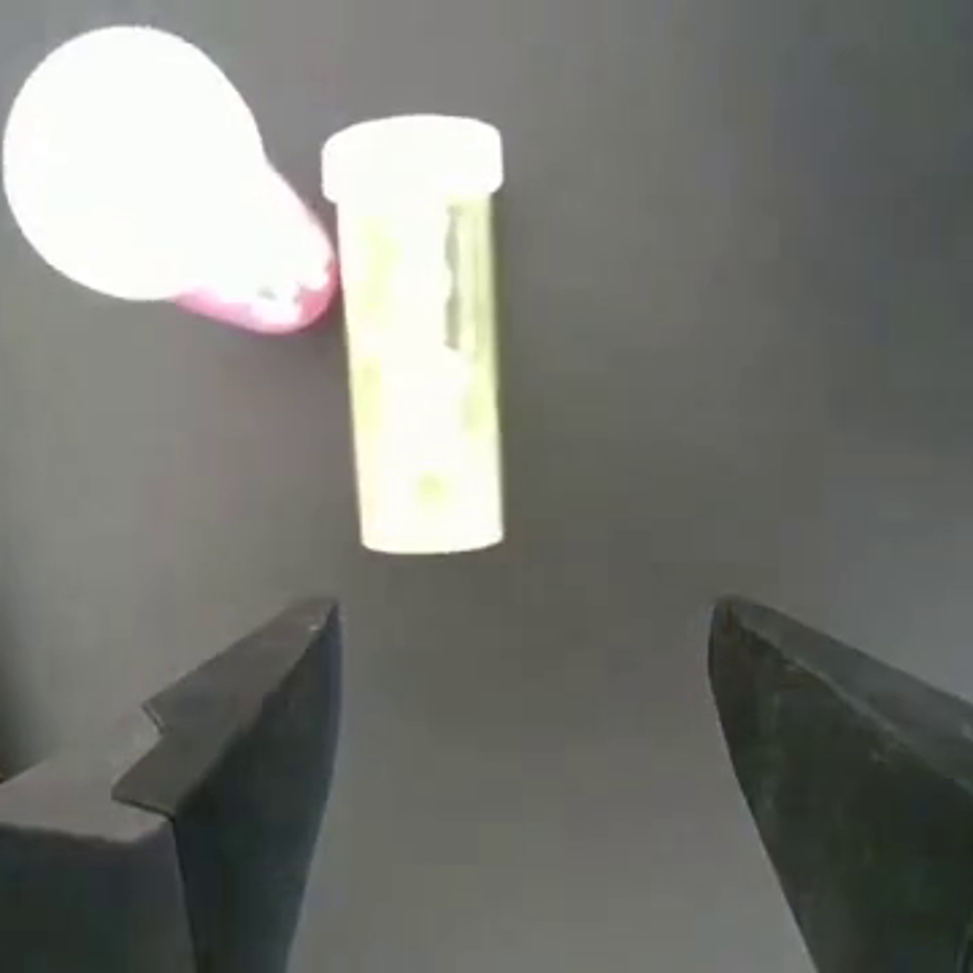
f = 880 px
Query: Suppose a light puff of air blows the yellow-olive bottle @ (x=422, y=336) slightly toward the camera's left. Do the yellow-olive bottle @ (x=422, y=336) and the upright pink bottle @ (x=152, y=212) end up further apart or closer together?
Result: Closer together
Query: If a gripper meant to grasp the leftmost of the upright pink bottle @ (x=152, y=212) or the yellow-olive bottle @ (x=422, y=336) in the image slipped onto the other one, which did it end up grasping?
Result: The yellow-olive bottle
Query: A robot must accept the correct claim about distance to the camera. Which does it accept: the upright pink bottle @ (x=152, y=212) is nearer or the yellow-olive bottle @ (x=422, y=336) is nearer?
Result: The upright pink bottle is nearer
